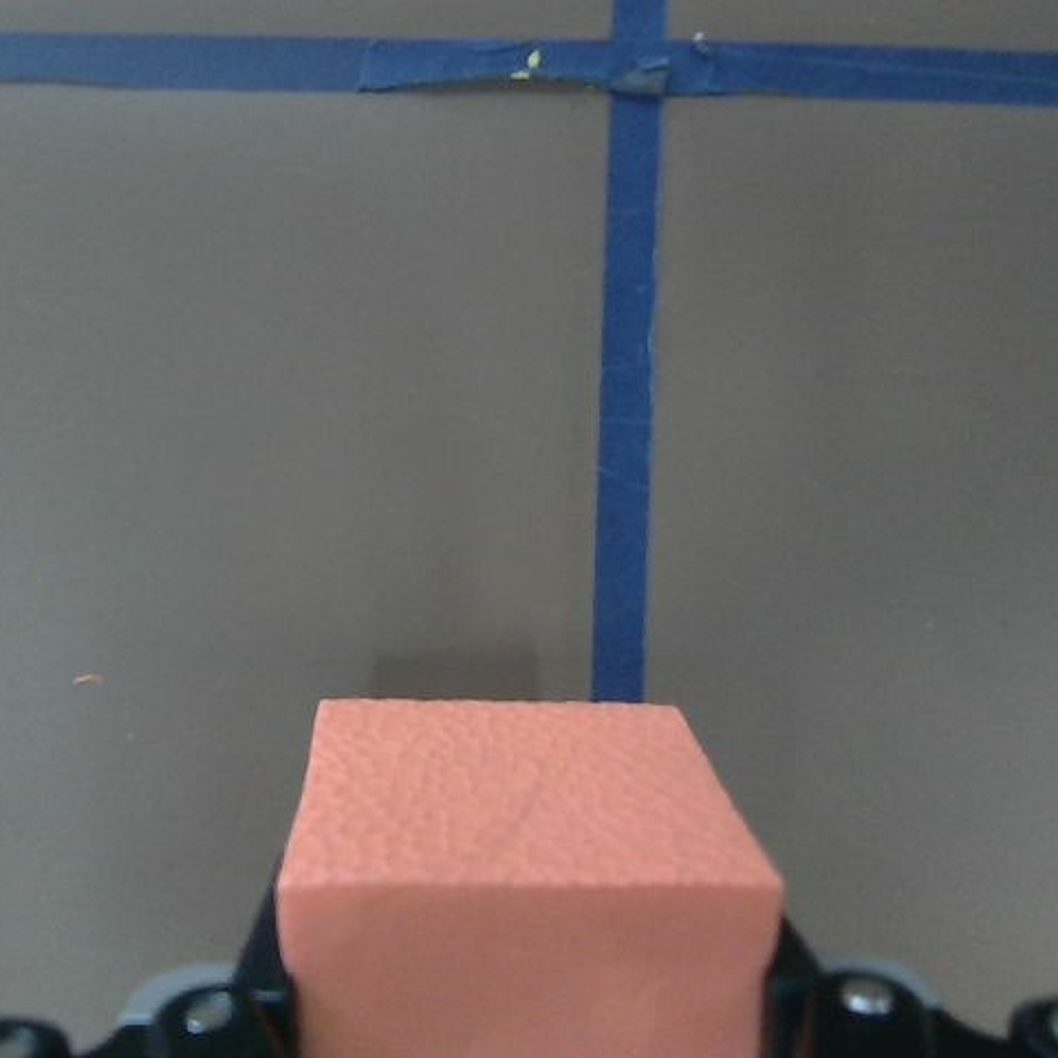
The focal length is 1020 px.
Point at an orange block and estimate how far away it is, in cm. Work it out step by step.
Pixel: (521, 880)
Edges: (278, 879), (779, 879)
Span in the image = 779 - 278 = 501 px
True span ≈ 5.9 cm
Distance from the camera = focal length * true span / span in the image = 1020 * 5.9 / 501 = 12.0 cm
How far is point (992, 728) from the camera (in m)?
0.189
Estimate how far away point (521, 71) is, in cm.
18.2
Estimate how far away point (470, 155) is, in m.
0.183
